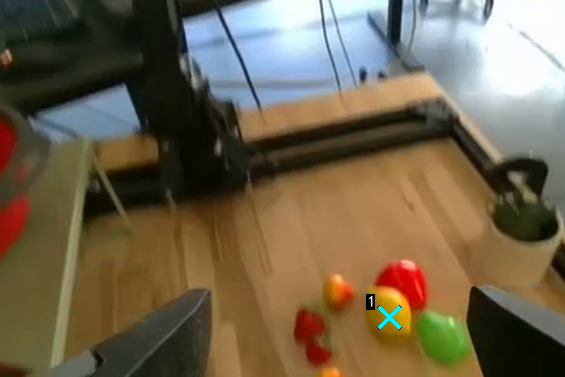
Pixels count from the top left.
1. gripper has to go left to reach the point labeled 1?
No
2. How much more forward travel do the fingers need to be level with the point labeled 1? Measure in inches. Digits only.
12.3
